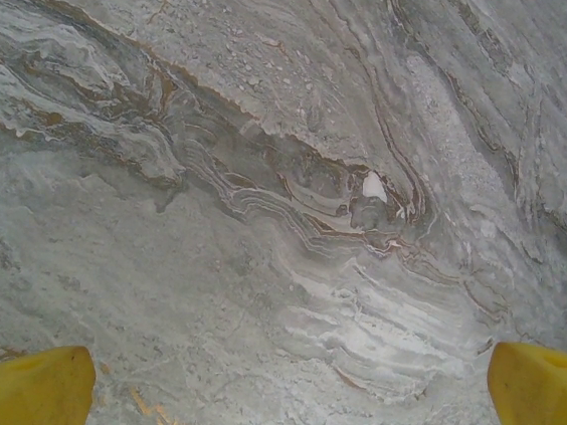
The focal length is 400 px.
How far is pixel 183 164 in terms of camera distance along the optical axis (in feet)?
0.568

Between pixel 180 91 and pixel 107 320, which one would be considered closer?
pixel 107 320

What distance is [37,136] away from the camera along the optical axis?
0.466ft

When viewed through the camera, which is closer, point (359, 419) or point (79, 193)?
point (79, 193)

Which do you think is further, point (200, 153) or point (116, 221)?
point (200, 153)

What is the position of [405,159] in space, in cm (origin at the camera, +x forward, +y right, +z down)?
(26.8, 8.3, -3.6)

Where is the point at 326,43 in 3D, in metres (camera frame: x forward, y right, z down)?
(0.245, 0.026, -0.104)

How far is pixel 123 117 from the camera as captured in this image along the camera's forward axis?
0.531ft

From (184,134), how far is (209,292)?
0.071 metres

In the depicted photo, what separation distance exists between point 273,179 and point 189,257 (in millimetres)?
61

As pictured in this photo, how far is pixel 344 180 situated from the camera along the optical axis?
0.753 ft

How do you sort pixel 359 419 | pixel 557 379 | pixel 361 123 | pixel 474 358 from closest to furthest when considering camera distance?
pixel 557 379 < pixel 359 419 < pixel 361 123 < pixel 474 358

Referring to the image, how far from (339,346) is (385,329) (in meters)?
0.037

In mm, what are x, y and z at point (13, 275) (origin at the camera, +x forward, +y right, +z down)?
(129, -90, 21)

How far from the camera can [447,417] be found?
24.2 cm

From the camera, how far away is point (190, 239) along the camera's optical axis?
168 mm

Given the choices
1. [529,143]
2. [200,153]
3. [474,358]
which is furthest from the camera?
[529,143]

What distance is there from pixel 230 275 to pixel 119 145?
0.072m

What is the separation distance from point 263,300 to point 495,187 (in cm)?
25.1

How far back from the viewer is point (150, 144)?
166 mm

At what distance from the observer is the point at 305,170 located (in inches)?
8.41

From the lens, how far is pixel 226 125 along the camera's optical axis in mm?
190

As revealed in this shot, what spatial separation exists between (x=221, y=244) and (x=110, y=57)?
0.091m
